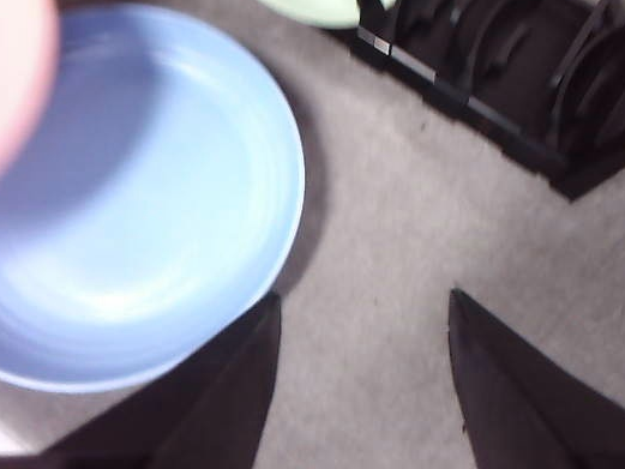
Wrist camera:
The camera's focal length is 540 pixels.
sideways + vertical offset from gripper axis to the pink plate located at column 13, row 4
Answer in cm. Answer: Left by 16.7 centimeters, then up by 5.7 centimeters
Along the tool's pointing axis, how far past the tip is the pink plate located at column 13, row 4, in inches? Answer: 6.6 inches
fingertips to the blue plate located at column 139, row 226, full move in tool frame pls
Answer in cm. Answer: Left by 12.0 centimeters, then down by 5.6 centimeters, then forward by 15.7 centimeters
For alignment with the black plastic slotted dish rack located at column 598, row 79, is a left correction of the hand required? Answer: Nope
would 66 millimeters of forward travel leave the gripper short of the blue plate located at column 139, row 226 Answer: Yep
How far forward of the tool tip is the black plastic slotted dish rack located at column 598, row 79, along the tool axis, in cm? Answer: 22.9 centimeters
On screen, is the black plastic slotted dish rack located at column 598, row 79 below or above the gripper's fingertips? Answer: Above
